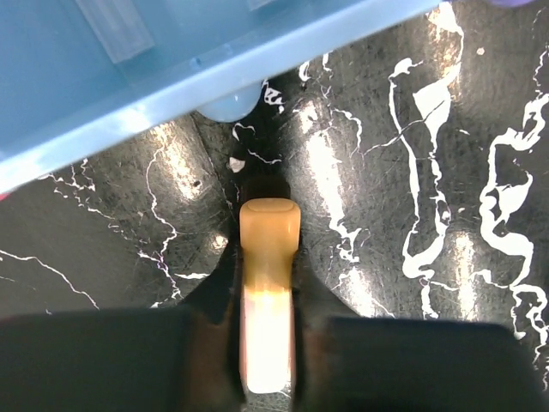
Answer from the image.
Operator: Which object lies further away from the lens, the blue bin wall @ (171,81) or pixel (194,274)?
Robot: pixel (194,274)
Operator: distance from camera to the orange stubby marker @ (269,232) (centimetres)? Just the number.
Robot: 12.7
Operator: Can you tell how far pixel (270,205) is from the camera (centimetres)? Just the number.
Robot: 12.9
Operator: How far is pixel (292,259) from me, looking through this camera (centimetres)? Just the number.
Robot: 13.0
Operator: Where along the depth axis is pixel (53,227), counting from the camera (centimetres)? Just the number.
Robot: 14.2
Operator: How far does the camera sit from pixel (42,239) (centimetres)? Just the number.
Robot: 14.4
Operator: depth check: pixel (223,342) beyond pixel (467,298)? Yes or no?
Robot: No.
